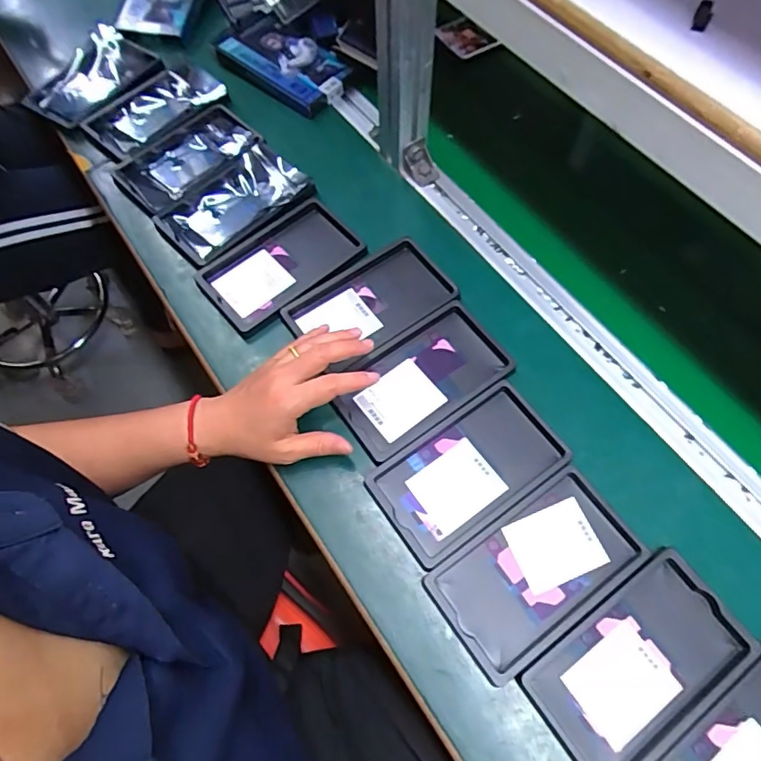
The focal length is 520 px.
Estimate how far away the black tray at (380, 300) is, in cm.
52.4
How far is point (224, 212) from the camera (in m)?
0.574
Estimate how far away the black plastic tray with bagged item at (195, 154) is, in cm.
61.7
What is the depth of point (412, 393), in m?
0.483
